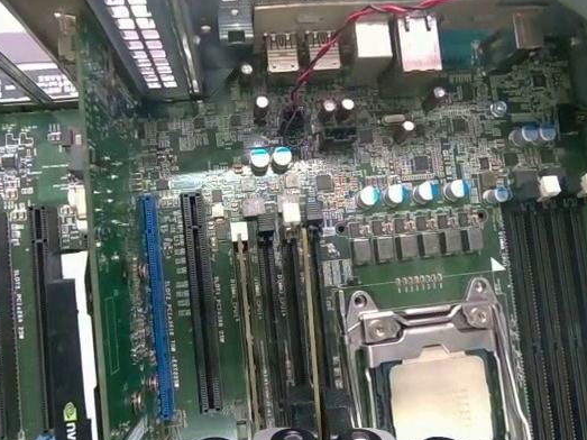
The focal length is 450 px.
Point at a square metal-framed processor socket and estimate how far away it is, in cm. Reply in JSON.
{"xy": [437, 376], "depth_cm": 18.9}
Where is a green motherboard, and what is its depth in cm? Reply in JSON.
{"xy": [403, 152], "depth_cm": 20.2}
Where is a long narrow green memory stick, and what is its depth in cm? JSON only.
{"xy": [309, 342], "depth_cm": 18.6}
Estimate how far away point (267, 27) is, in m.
0.176
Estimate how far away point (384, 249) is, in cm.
19.2
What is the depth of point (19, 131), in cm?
18.7
